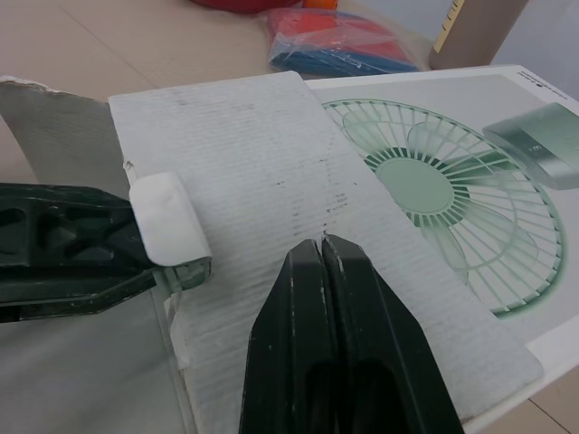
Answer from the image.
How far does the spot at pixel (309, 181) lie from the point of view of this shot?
12.5 cm
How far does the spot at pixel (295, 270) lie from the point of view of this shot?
8.1 cm
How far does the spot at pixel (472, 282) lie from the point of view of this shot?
10.6 cm
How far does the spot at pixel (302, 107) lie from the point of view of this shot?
15.4 cm
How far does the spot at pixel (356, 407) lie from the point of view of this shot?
6.1 cm
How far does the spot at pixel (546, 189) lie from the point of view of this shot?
14.1 cm
